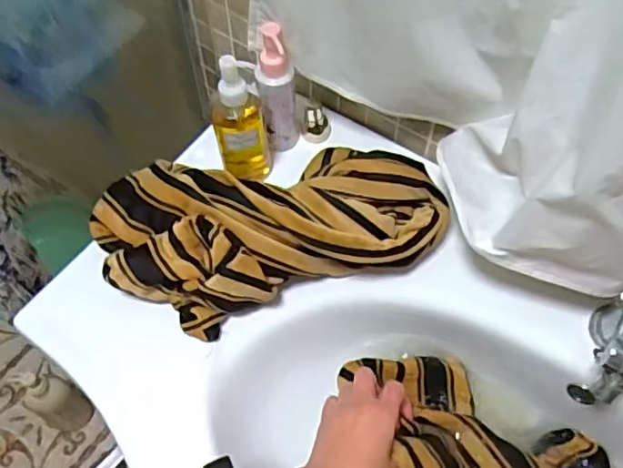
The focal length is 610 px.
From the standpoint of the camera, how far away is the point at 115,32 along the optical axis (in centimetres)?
74.9

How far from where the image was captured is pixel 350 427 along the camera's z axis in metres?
0.511

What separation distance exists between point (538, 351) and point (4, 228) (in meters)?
0.567

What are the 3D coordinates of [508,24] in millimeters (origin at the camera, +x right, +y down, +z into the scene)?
(151, -160, 462)

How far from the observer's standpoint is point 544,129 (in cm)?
44.9

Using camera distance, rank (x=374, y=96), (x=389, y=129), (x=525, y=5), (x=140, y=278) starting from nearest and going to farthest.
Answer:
(x=525, y=5)
(x=140, y=278)
(x=374, y=96)
(x=389, y=129)

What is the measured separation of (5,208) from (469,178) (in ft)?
1.498

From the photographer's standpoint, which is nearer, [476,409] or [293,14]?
[293,14]

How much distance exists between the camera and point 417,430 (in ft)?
1.898

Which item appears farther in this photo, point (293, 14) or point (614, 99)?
point (293, 14)

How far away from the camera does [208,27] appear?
2.614ft

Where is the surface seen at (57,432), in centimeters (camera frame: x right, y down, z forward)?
(-61.4, 48.1, 146.5)

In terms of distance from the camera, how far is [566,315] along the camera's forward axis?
62.9cm

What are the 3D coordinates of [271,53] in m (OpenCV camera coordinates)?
(-0.041, -0.186, 0.624)

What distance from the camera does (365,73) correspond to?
61.1cm

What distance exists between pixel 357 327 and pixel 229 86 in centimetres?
29.4

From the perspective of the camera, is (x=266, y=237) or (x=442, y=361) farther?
(x=442, y=361)

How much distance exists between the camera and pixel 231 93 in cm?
60.5

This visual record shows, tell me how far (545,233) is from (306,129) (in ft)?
1.102

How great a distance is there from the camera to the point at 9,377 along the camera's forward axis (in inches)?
60.86

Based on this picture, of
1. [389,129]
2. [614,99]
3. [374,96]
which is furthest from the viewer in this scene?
[389,129]

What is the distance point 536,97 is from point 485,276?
0.837 feet

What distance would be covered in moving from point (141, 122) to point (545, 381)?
627mm
